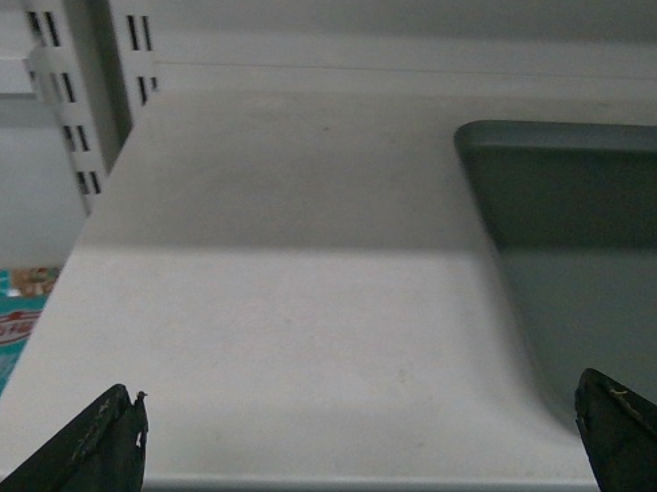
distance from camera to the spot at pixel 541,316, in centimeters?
It's about 27.5 centimeters away.
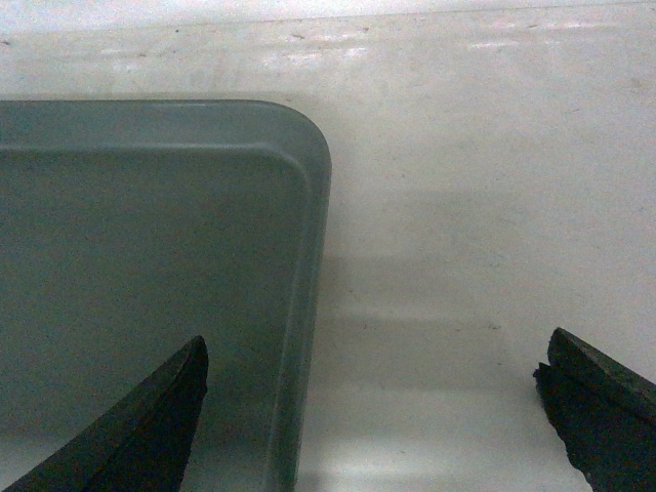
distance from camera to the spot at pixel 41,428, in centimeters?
It's about 10.5 centimeters away.
